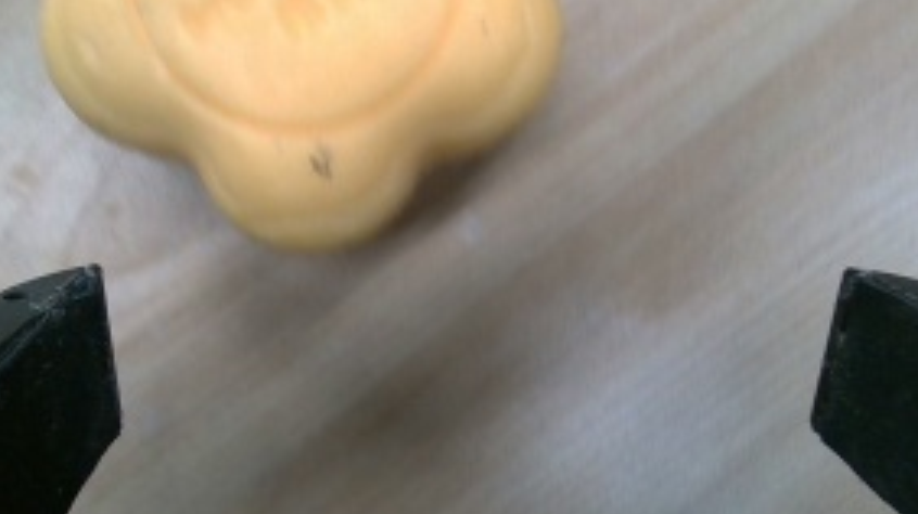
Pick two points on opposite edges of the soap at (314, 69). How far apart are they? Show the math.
True span ~ 6.5 cm
Endpoints: (50, 69), (551, 69)
Span in the image = 551 - 50 = 501 px
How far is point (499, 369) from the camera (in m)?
0.12
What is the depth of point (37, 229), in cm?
11.6
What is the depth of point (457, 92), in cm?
8.4
